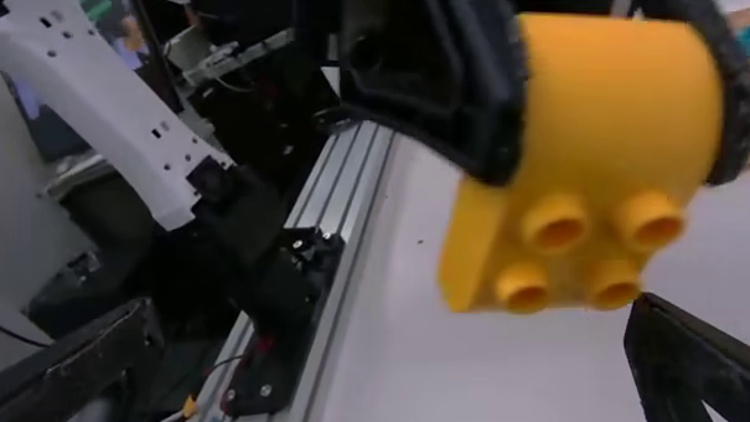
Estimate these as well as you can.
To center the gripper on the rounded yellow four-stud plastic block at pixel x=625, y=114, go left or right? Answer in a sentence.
To grasp the rounded yellow four-stud plastic block, the jaws have to slide right.
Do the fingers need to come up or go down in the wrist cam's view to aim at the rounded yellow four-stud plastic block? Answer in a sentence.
In the camera picture, the jaws need to travel toward the rounded yellow four-stud plastic block by going up.
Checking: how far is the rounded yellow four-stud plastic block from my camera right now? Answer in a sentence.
From the look of it, the rounded yellow four-stud plastic block is 0.067 m from the camera.
